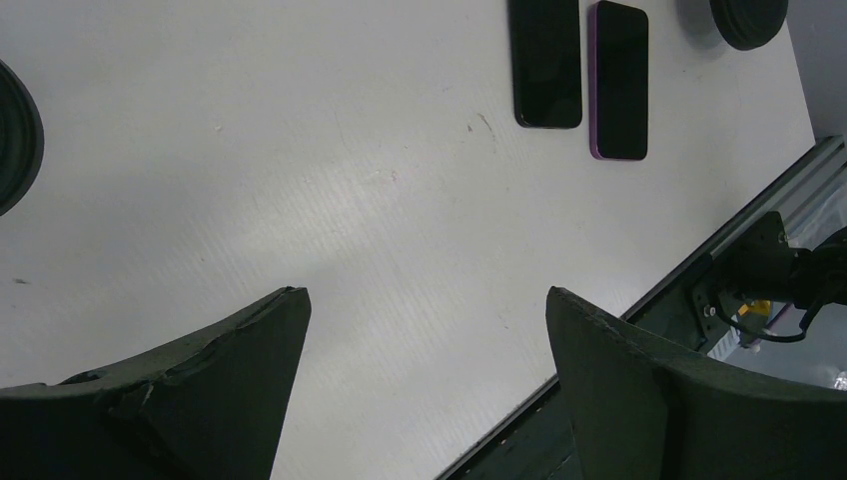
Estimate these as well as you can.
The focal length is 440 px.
is the phone at pixel 618,85 on the gripper's right side
Return JSON. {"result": true}
Could you estimate how far the phone at pixel 618,85 is from the camera, in mm? Return JSON. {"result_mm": 413}
